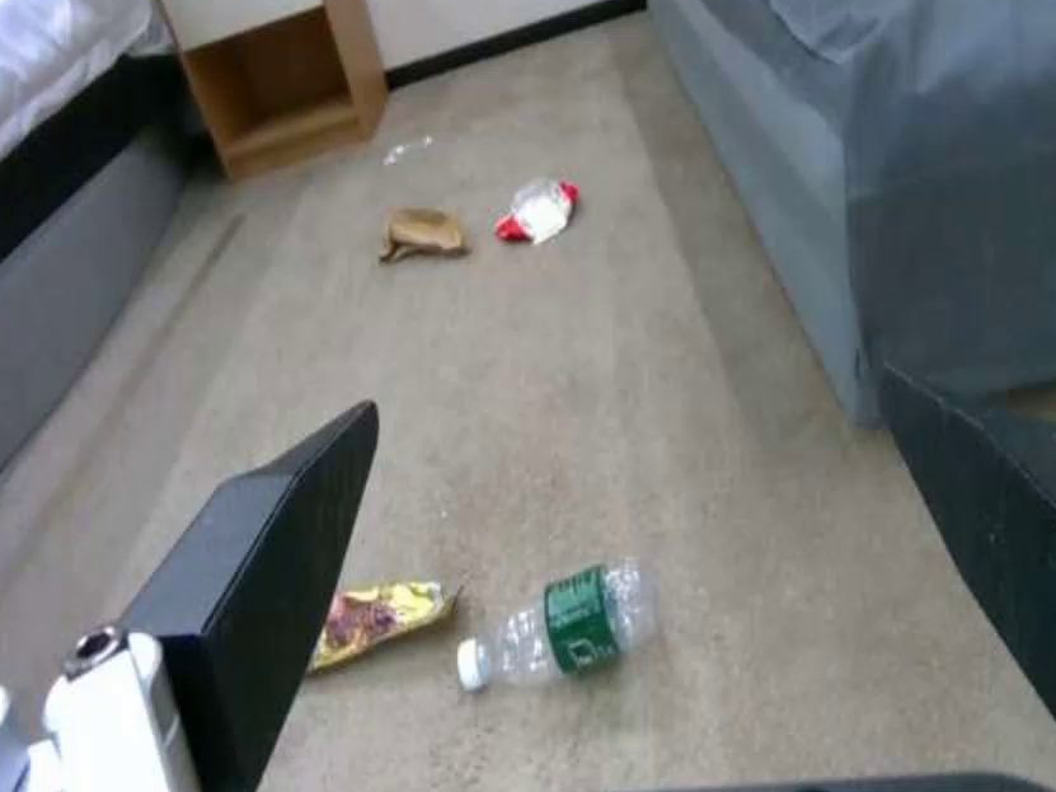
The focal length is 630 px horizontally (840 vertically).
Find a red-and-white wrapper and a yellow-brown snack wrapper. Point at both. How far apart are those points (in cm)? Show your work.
Red-and-white wrapper: at (538, 211), depth ≈ 111.2 cm
Yellow-brown snack wrapper: at (376, 618), depth ≈ 63.2 cm
Difference in the image plane ≈ 39.9 cm
Depth difference = 111.2 - 63.2 = 48.0 cm
Total distance = sqrt(difference in the image plane^2 + depth difference^2) = sqrt(39.9^2 + 48.0^2) = 62.4 cm
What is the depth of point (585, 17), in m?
1.898
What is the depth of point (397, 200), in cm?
136.0
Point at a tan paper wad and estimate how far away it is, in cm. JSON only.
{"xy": [422, 232], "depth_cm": 113.3}
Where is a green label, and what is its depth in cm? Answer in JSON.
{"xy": [561, 626], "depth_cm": 52.4}
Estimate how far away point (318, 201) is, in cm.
146.1
